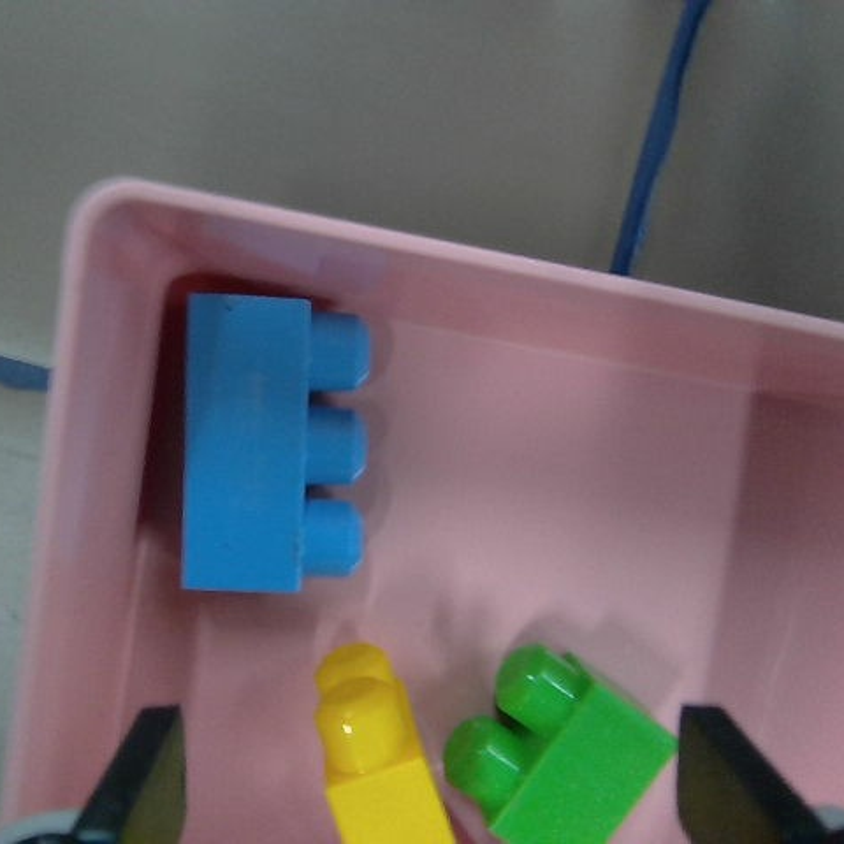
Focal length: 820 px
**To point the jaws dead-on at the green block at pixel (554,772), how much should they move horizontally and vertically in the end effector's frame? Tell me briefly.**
It's 5.6 centimeters to the right and 9.3 centimeters down.

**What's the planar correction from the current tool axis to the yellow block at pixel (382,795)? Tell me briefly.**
Shift 1.0 centimeters to the left and 7.4 centimeters down.

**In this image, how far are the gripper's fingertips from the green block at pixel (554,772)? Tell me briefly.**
It's 18.1 centimeters.

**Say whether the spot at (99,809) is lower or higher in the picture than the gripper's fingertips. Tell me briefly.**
In the picture, the spot at (99,809) appears lower than the gripper's fingertips.

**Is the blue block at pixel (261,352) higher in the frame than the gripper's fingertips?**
Yes.

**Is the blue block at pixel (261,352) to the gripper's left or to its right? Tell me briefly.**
Going by the photo, left.

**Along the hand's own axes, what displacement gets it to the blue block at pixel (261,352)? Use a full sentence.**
You'd move 5.1 centimeters to the left, 6.9 centimeters up and 12.3 centimeters forward.

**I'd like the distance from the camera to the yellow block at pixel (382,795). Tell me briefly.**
Approximately 26.4 centimeters.

